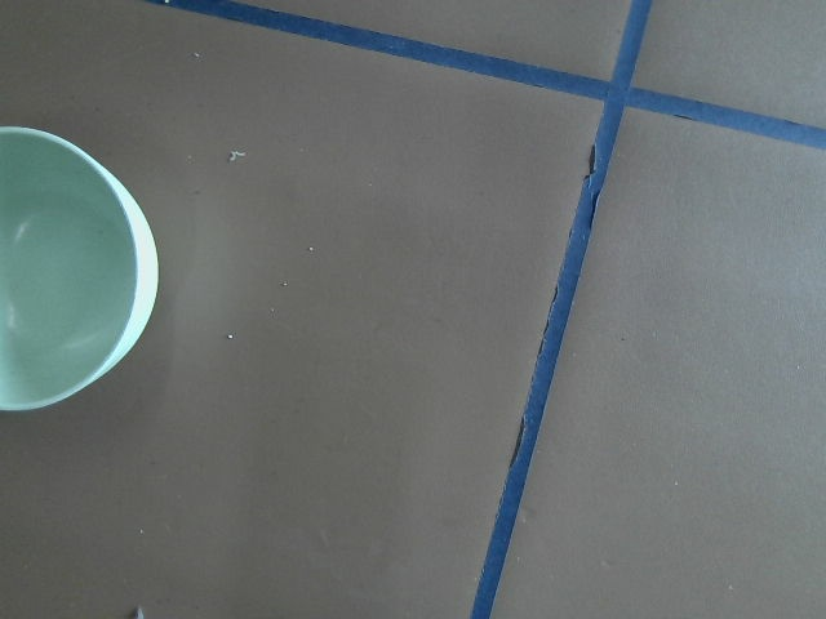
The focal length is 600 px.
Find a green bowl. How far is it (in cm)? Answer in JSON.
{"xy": [79, 257], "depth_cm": 33.2}
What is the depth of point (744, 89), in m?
0.31
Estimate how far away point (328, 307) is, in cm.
32.9
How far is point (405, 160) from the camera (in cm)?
32.3
